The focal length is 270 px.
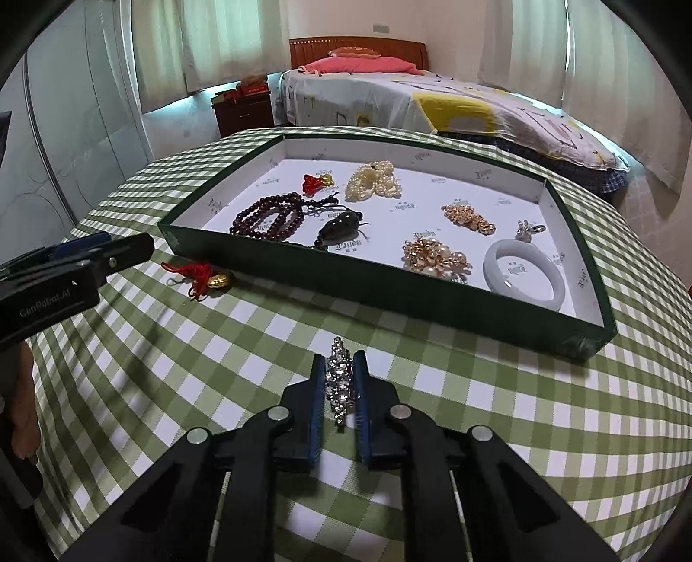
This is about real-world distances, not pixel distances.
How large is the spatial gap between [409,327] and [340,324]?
0.127 ft

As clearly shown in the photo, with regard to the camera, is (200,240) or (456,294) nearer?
(456,294)

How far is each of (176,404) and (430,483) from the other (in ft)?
0.43

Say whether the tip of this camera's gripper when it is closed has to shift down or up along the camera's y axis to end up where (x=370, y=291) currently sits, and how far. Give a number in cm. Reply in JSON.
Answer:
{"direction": "up", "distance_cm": 4.0}

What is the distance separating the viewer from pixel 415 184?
24.8cm

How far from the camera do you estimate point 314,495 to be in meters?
0.09

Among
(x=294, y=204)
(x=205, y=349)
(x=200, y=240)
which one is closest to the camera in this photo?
(x=205, y=349)

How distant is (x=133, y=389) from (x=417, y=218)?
247mm

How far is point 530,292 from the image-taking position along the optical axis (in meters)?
0.15

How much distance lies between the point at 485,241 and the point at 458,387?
129 millimetres

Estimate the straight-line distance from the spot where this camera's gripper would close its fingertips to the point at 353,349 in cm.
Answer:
1.4

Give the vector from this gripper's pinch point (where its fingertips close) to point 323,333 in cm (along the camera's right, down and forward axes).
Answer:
(-0.9, -1.6, 1.6)

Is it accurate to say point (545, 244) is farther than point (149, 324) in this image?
Yes

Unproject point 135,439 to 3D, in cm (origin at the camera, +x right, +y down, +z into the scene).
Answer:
(-11.6, 8.2, 10.2)

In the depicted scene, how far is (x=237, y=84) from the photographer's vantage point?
5.083ft

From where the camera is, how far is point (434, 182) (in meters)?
0.25

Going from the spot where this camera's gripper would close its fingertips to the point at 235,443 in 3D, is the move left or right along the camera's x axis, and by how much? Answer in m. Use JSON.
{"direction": "left", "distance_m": 0.029}

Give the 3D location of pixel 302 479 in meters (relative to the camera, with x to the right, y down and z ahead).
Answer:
(-0.015, 0.080, 0.096)

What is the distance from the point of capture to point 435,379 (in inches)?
4.84

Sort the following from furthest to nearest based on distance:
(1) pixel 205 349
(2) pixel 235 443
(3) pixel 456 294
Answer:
1. (1) pixel 205 349
2. (3) pixel 456 294
3. (2) pixel 235 443

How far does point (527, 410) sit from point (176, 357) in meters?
0.20

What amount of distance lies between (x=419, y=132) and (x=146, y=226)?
480 mm

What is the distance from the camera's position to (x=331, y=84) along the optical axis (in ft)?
2.48

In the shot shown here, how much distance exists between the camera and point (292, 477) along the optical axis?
3.79 inches

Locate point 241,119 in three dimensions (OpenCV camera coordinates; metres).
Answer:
(-0.756, -1.401, 1.645)

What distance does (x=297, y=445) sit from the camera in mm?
65
